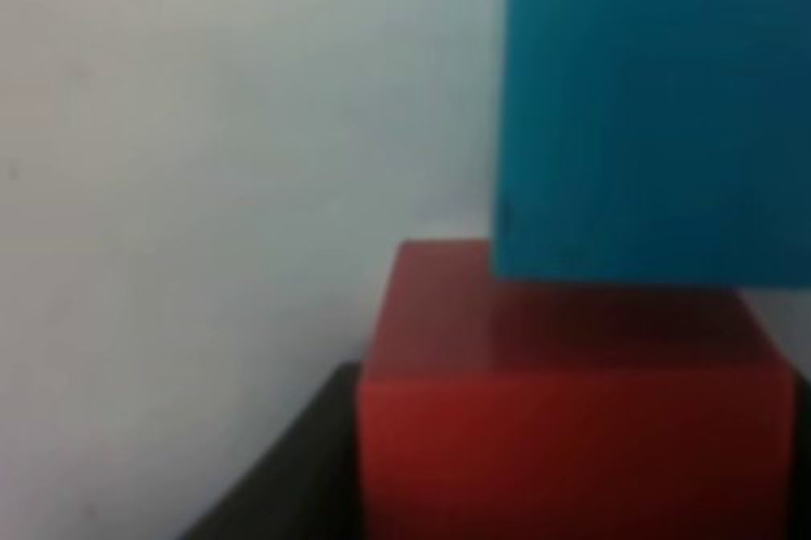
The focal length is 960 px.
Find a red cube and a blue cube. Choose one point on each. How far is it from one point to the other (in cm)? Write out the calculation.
Red cube: pixel (572, 410), depth ~ 9.8 cm
Blue cube: pixel (739, 44), depth ~ 8.3 cm
Offset across the image ~ 3.7 cm
Depth offset = 9.8 - 8.3 = 1.5 cm
Straight-line distance = sqrt(offset across the image**2 + depth offset**2) = sqrt(3.7**2 + 1.5**2) = 4.0 cm
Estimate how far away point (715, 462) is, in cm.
10.0
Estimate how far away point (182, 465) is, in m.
0.105
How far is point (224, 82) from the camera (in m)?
0.120
